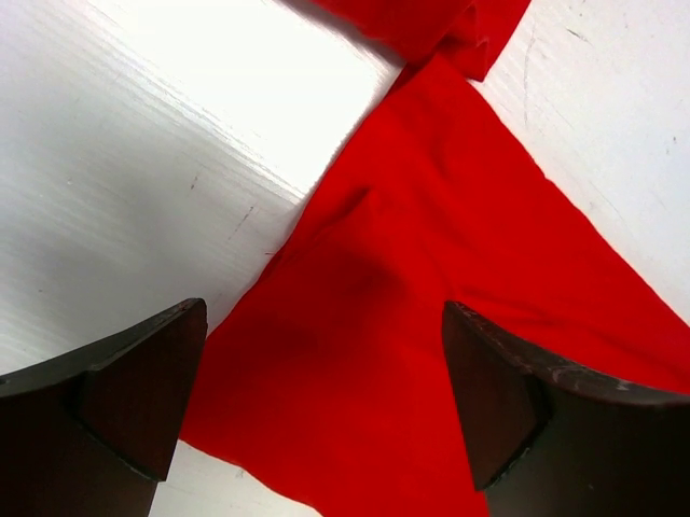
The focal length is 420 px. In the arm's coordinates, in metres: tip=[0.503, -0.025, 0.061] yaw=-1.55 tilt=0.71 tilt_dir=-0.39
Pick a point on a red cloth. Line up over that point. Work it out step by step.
Red cloth: pixel (321, 393)
Where the gripper would land: (293, 276)
Offset right in the image ≈ 0.013 m
Offset up in the image ≈ -0.062 m
Image right, in the arm's axes = (cos(yaw), sin(yaw)) = (cos(-1.55), sin(-1.55)) = (0.021, -1.000)
Image up, in the arm's axes = (-sin(yaw), cos(yaw)) = (1.000, 0.021)
Move = offset right × image right + offset up × image up = 0.013 × (0.021, -1.000) + (-0.062) × (1.000, 0.021) = (-0.062, -0.014) m
New position = tip + move = (0.503, -0.025) + (-0.062, -0.014) = (0.441, -0.039) m
Distance to move = √((-0.062)² + (-0.014)²) = 0.064 m
Lined up before the move (within 0.02 m)? 0.064 ≥ 0.02, so no
